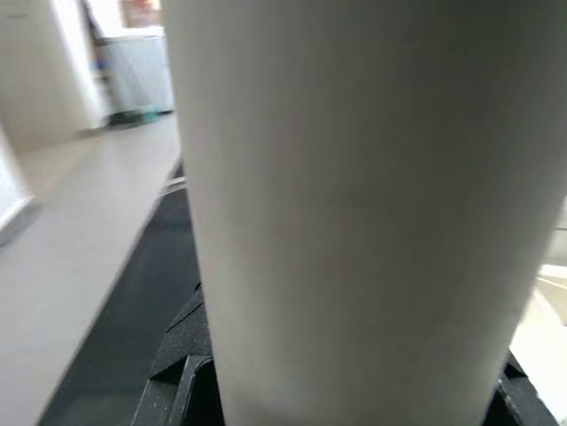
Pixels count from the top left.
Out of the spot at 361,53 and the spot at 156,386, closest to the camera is the spot at 361,53.
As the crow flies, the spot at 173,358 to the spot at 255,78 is 2.0 inches.
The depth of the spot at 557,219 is 2.0 inches.
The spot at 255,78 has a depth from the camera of 1.7 inches.
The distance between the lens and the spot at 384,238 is 1.8 inches.
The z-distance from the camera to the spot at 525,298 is 2.2 inches.
